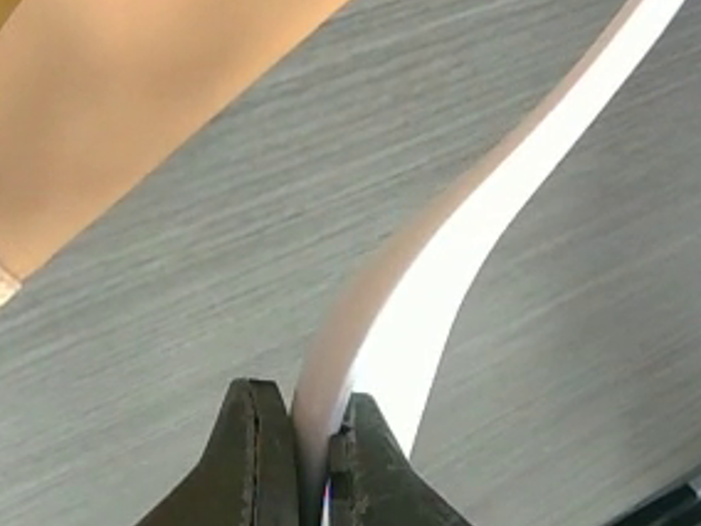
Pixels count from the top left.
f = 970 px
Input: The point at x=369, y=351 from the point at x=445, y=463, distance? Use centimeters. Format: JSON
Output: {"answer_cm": 22.0}
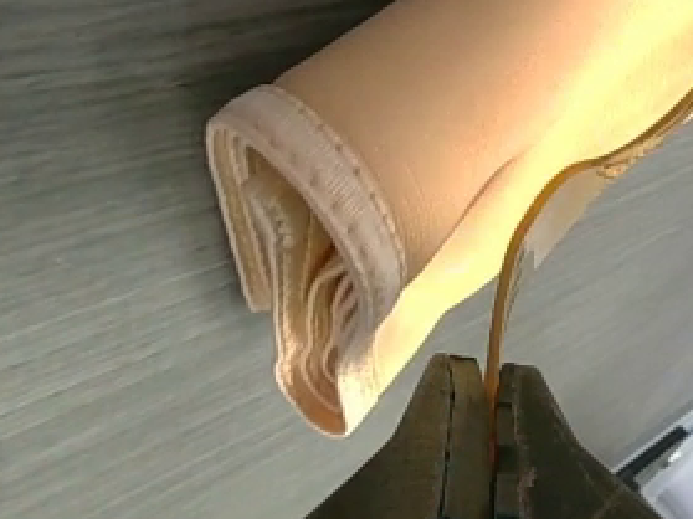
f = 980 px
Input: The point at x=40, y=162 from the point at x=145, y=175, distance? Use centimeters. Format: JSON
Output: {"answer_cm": 1.6}
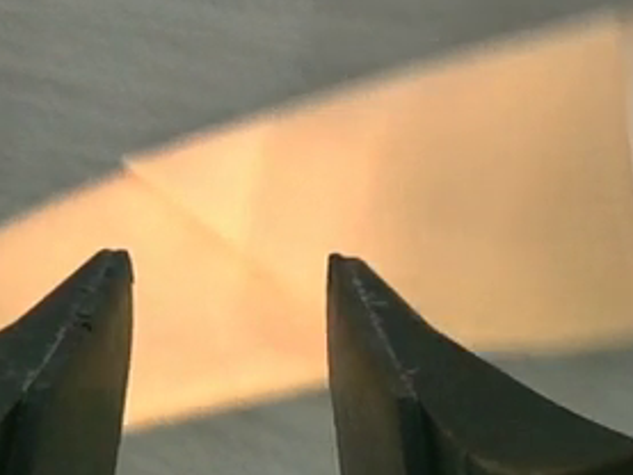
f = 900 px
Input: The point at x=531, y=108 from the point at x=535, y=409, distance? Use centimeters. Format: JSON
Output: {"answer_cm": 13.2}
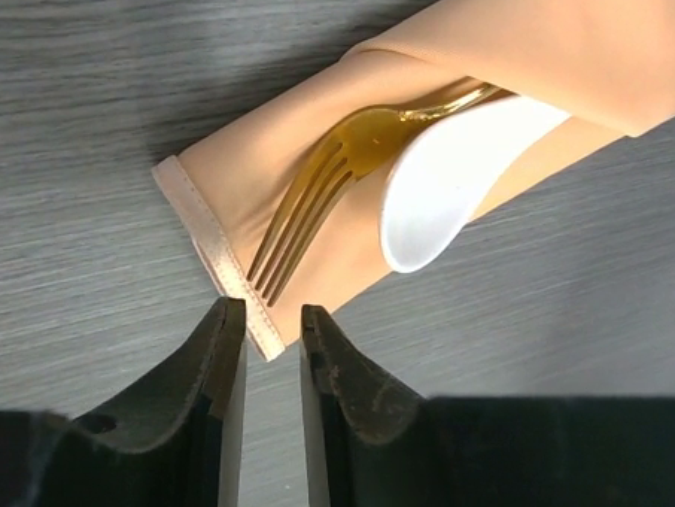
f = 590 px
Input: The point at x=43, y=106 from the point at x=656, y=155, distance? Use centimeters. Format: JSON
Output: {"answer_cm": 24.5}
